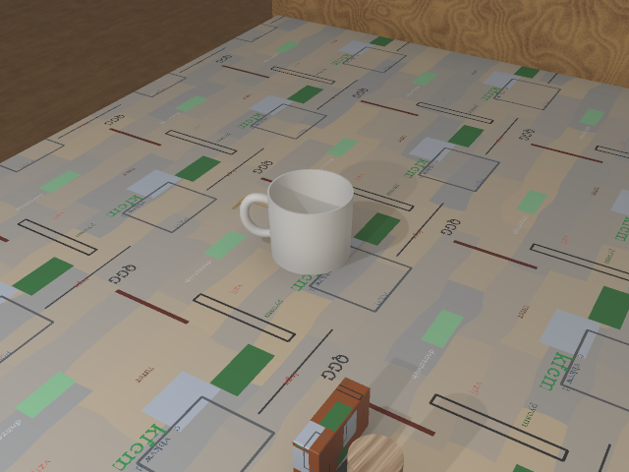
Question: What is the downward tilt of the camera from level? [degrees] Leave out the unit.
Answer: 35

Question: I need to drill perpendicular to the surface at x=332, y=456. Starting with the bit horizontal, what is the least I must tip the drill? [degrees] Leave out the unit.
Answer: 0

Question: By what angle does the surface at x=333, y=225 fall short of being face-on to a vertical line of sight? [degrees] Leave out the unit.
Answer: 89

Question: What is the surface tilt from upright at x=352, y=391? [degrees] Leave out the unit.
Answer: 90

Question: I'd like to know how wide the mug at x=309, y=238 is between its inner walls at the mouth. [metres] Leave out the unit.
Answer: 0.083

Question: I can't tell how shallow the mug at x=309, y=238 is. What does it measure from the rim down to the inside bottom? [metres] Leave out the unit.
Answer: 0.071

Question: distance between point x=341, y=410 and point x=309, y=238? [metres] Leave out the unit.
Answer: 0.218

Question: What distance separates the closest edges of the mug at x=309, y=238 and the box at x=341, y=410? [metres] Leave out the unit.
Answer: 0.184

